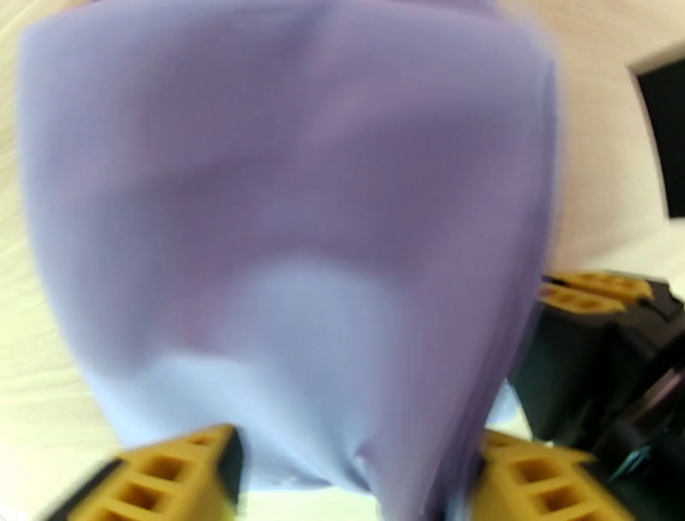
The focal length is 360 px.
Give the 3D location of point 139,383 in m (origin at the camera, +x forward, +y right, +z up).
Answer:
(0.146, -0.100, -0.056)

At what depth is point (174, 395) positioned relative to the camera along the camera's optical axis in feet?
0.493

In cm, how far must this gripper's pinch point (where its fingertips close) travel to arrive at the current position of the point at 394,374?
6.2

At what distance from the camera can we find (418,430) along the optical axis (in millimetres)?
154

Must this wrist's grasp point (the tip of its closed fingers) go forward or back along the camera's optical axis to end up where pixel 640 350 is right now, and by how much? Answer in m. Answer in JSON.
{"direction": "back", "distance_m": 0.022}

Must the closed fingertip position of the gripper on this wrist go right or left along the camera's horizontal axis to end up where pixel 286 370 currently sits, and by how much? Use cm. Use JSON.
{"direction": "left", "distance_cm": 2.8}

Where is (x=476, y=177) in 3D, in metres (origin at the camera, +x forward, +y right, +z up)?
(0.132, 0.051, 0.035)

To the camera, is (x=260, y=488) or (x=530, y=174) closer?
(x=530, y=174)

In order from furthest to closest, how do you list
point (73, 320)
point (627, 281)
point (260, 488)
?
1. point (260, 488)
2. point (73, 320)
3. point (627, 281)

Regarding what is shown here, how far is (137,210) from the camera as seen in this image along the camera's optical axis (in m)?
0.124

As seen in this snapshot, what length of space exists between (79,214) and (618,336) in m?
0.202

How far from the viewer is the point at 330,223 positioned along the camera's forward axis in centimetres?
13.2

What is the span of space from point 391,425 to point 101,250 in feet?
0.499

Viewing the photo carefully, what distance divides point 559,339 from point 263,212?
0.369 feet

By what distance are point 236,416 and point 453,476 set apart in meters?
0.109

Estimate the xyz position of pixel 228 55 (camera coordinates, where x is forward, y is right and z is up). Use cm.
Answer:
(11.0, -4.4, 7.9)

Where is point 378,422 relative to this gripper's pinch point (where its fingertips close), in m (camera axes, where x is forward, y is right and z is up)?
(0.066, 0.013, -0.023)

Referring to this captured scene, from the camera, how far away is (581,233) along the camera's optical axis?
150mm

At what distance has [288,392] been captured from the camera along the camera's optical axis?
0.491ft

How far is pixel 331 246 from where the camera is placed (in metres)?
0.134

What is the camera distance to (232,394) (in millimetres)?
149

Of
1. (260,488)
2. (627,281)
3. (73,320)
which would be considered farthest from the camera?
(260,488)

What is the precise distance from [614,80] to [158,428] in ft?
1.005

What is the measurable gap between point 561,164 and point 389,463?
0.548 ft

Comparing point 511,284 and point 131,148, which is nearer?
point 131,148

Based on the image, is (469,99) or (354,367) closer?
(469,99)

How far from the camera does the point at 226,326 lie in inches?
5.61
